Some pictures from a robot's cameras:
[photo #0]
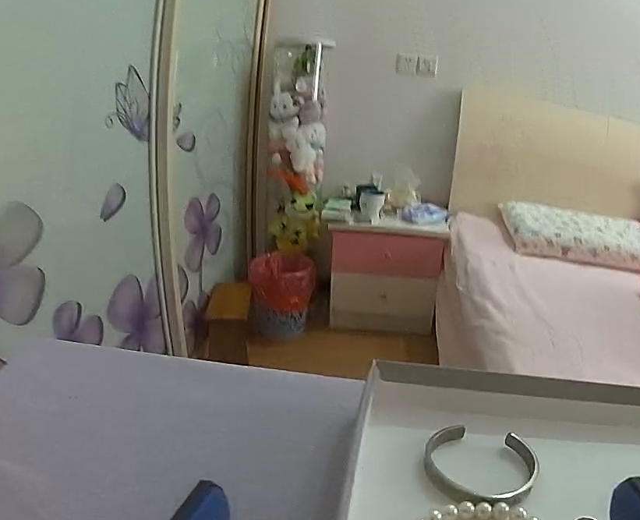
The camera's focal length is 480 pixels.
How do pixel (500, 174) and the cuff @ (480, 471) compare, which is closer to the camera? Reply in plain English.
the cuff @ (480, 471)
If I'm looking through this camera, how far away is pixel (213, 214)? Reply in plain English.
Approximately 5.8 ft.
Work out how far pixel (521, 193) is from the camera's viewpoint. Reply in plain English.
Approximately 6.4 ft.
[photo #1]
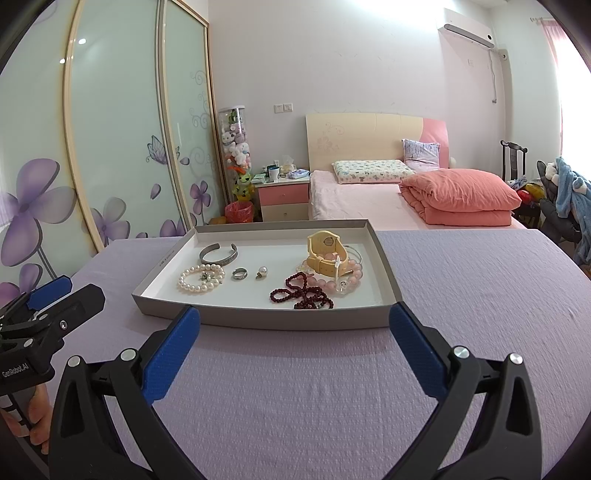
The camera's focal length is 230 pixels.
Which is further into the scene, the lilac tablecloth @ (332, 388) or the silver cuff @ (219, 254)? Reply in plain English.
I think the silver cuff.
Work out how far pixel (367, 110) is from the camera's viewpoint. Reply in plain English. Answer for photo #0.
Maybe 6.7 ft.
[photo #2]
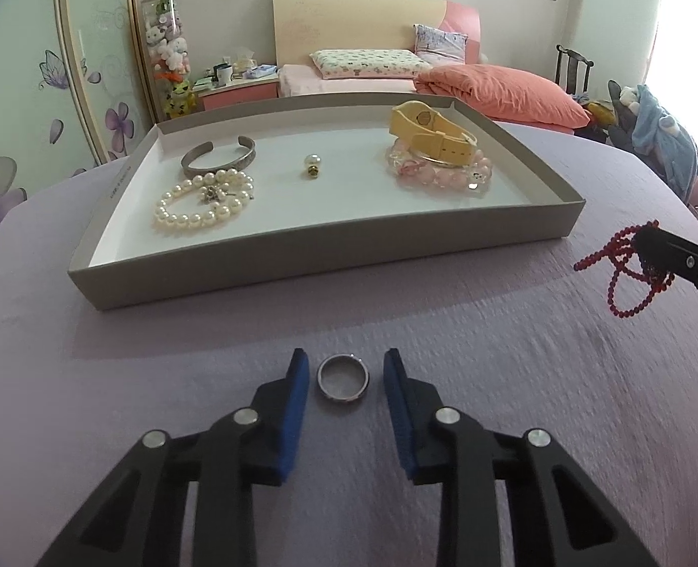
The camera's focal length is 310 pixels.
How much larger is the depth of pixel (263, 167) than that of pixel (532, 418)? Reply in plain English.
Looks like 0.4 ft.
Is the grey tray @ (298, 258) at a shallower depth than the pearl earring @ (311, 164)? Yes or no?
yes
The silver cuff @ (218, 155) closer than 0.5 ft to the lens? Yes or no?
no
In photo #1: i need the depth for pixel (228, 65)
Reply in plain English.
I'd estimate 5.5 ft.
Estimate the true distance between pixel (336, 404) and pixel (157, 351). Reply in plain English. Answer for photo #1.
My estimate is 0.5 ft.
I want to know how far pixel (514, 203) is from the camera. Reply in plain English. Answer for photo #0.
6.2 ft or so.
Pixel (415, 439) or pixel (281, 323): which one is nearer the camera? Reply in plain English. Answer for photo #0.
Looks like pixel (415, 439).
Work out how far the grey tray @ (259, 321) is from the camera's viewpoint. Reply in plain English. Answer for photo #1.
I'd say 0.7 ft.
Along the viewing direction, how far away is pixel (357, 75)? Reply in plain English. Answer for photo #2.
4.6 ft or so.
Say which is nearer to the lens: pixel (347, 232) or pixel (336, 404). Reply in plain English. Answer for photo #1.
That's pixel (336, 404).
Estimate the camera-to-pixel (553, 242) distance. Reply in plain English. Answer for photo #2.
Pixel (553, 242) sits about 0.6 ft away.
